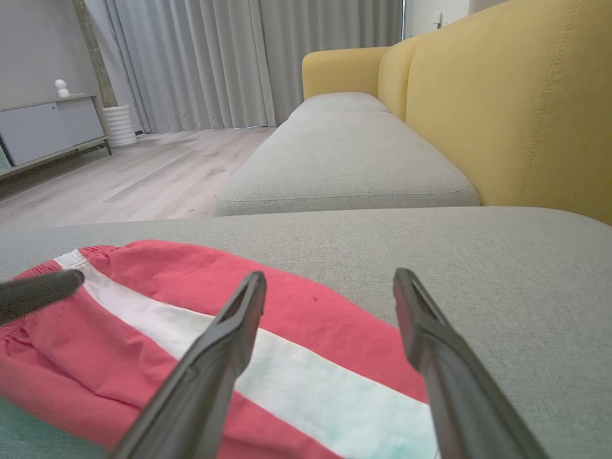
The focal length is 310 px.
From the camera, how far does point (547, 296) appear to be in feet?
0.808

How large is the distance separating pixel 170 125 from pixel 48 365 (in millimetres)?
4085

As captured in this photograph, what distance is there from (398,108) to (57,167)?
8.940 feet

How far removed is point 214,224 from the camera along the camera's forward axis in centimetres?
43.4

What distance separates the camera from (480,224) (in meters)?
0.379

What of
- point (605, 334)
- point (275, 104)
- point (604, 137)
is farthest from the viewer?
point (275, 104)

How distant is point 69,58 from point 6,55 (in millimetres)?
631

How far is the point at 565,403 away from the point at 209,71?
399.1 centimetres

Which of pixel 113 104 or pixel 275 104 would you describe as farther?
pixel 275 104

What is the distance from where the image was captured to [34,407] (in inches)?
6.70

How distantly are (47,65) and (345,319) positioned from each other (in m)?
3.582

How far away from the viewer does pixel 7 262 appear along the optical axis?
378 millimetres

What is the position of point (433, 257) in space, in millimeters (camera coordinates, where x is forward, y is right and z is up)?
(310, 129, -28)

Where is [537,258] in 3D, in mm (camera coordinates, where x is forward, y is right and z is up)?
(299, 234, -29)

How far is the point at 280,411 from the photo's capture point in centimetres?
15.4

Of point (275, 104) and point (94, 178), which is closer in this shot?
point (94, 178)

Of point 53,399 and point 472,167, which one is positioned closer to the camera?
point 53,399

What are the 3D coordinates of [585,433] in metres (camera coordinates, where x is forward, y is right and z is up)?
(0.150, 0.155, -0.113)

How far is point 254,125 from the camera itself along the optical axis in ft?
12.155

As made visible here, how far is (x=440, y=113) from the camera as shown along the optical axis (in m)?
0.955

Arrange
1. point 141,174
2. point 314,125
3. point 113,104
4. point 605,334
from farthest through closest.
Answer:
point 113,104, point 141,174, point 314,125, point 605,334

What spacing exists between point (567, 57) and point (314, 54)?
2574 mm

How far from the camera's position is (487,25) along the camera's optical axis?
2.255ft
